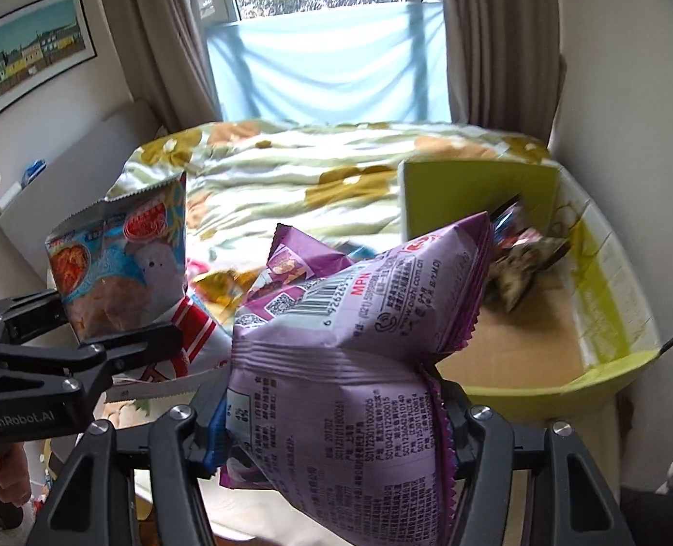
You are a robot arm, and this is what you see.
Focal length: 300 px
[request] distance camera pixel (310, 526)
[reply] 0.213 m
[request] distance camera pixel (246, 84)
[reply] 1.361 m
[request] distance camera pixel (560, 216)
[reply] 0.344 m
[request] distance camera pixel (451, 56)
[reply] 0.985 m
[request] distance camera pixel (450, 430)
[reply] 0.075 m
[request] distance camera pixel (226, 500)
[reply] 0.232 m
